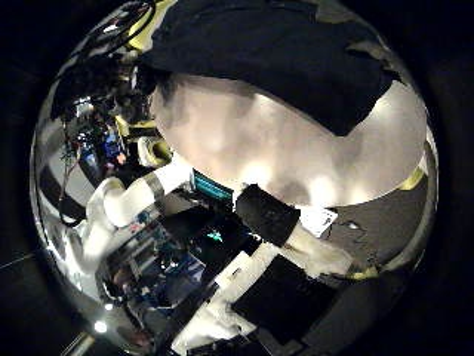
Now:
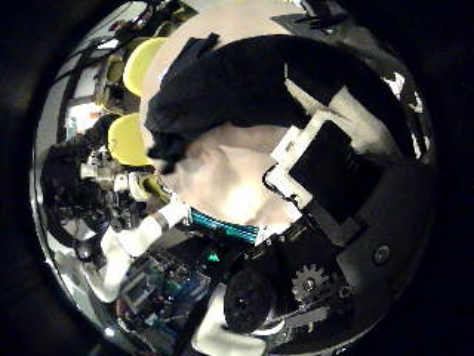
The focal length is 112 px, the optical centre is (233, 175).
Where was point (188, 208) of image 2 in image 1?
[191, 171]
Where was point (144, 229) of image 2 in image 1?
[133, 193]
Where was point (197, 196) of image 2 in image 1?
[199, 152]
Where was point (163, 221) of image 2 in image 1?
[157, 185]
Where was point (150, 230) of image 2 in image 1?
[140, 195]
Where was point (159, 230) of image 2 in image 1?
[151, 196]
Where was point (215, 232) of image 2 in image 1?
[221, 203]
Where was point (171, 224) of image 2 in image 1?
[167, 190]
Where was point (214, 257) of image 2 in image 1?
[215, 235]
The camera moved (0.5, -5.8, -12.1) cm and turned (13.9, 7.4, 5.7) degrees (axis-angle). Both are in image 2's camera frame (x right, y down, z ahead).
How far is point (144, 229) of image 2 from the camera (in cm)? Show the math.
Same point in image 1: (133, 193)
Lens distortion: too large to triangulate
Depth by eye ≈ 31.4 cm
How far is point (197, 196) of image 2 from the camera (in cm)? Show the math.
Same point in image 1: (199, 152)
Lens distortion: small
Without the rotation = (199, 152) rotated by (-13.9, -7.4, -5.7) degrees = (182, 183)
Shift in x = 182 − 197 = -15 px
Pixels from centre = 182 − 233 = -51 px
Depth = (focal length × move right − pixels from centre × move ahead) / shift = (112 × 0.5 − (-51) × (-12.1)) / (-15) = (56 − 617.1) / (-15) = -561.1 / (-15) = 37.4 cm
